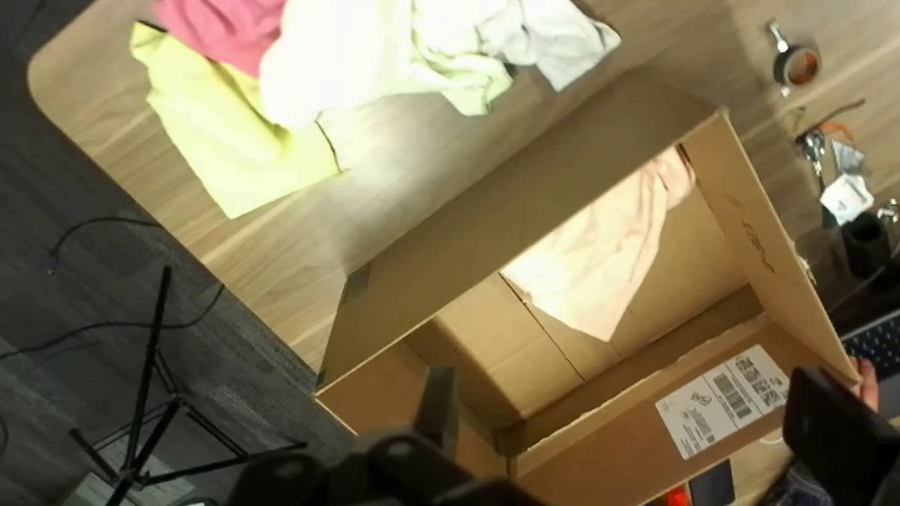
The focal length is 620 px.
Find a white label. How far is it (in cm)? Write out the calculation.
Pixel: (743, 388)
Edges: (668, 431), (779, 369)
Span in the image = √((779 − 668)² + (431 − 369)²) = 127 px
Actual span ≈ 15.4 cm
Distance from the camera = focal length × actual span ÷ span in the image = 620 × 15.4 ÷ 127 = 75.2 cm
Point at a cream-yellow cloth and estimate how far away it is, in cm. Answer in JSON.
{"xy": [256, 159], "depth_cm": 72.0}
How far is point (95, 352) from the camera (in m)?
1.73
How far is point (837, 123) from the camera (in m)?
0.81
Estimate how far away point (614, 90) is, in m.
0.74
